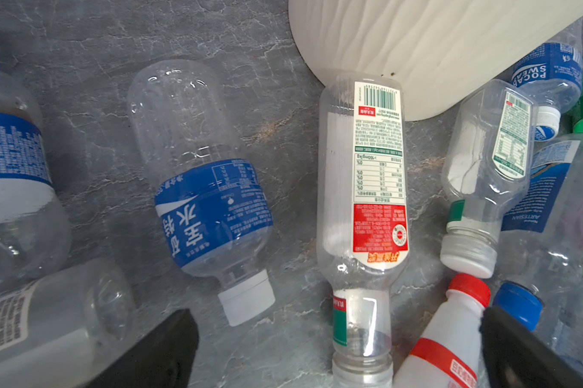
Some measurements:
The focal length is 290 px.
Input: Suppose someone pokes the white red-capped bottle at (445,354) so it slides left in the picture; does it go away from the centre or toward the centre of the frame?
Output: toward the centre
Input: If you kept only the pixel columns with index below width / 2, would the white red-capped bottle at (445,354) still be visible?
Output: no
